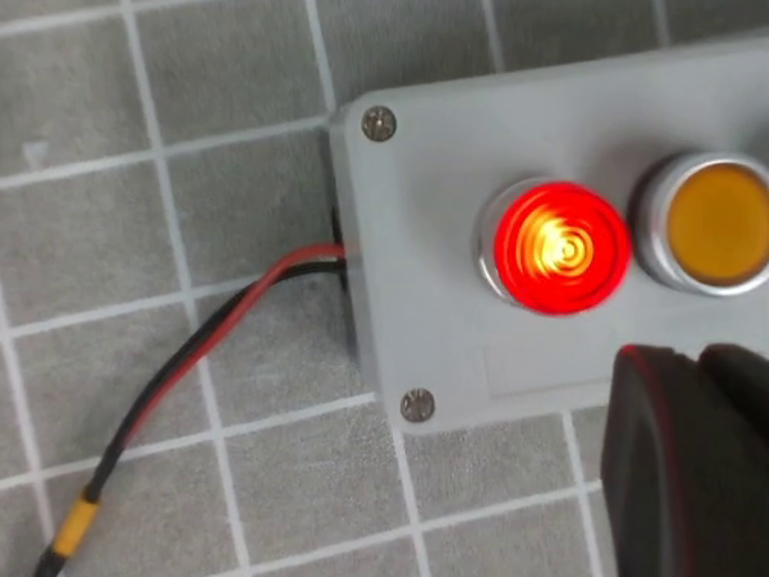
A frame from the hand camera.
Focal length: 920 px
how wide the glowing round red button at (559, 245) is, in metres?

0.024 m.

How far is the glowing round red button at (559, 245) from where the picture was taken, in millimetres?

169 mm.

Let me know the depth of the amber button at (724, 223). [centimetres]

17.8 cm.

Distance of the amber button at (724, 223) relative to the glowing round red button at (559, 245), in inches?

1.4 in.

